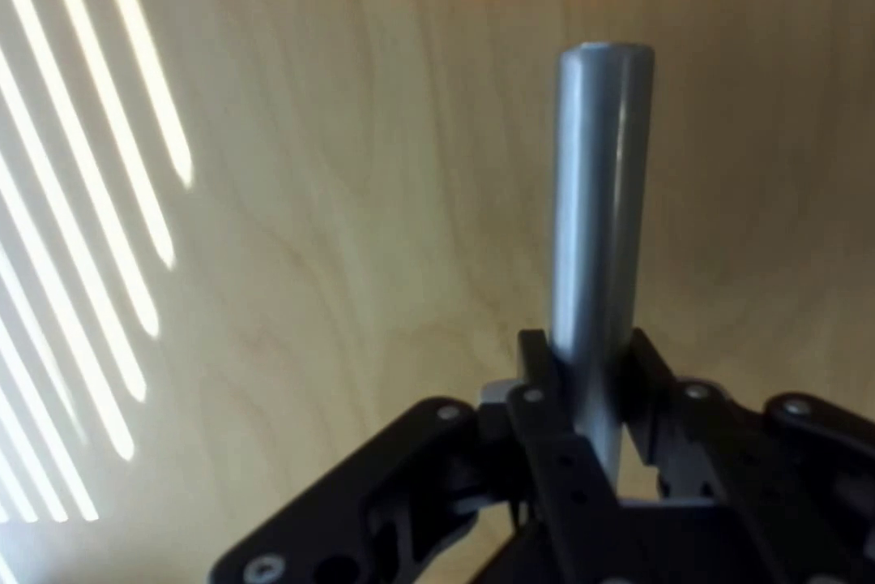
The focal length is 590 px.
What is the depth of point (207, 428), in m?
0.239
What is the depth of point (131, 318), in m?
0.225
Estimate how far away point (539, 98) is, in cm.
16.6
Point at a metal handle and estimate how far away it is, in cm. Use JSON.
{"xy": [605, 70], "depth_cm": 12.7}
